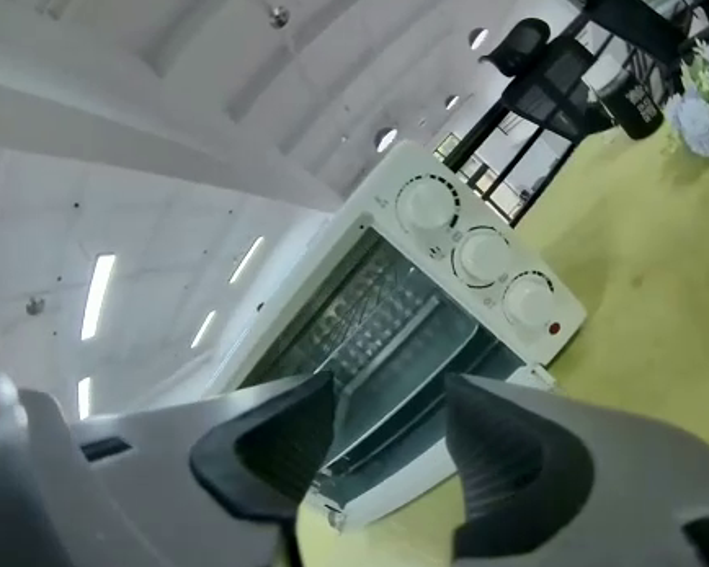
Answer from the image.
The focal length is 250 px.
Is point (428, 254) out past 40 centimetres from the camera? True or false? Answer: false
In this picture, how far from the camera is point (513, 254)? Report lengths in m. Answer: 0.18 metres.
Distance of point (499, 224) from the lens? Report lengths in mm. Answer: Approximately 182 millimetres.
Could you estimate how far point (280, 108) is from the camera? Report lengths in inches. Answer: Roughly 122 inches.
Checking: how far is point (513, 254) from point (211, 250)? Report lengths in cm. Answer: I get 535 centimetres.
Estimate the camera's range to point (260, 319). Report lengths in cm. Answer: I'd say 23 centimetres.
